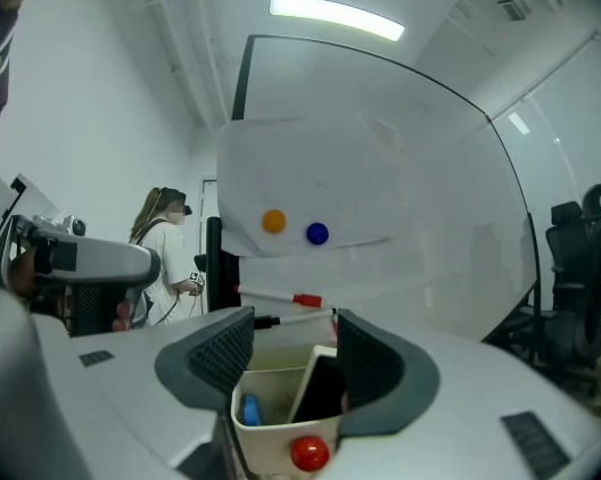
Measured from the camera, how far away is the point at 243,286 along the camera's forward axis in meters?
0.201

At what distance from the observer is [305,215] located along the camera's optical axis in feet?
0.752

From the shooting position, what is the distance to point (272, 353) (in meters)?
0.195

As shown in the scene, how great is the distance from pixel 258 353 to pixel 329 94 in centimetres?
46.2

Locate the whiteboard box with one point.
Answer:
(266, 435)

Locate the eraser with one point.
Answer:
(320,386)

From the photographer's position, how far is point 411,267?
0.806 feet

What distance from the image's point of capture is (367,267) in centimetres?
23.3

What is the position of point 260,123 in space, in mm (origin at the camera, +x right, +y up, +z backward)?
(-62, 180, -226)

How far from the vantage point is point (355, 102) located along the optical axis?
0.291 metres

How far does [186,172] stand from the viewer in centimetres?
223.6

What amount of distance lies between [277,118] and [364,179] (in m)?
0.167

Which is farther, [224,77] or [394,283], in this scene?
[224,77]

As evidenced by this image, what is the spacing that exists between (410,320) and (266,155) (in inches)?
13.02

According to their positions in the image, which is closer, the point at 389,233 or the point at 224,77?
the point at 389,233

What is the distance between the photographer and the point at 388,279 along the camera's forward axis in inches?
9.28

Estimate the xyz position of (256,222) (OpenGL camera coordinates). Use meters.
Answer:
(-0.057, 0.022, -0.216)

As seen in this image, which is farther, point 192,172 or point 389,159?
point 192,172

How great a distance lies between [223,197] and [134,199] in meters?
1.868
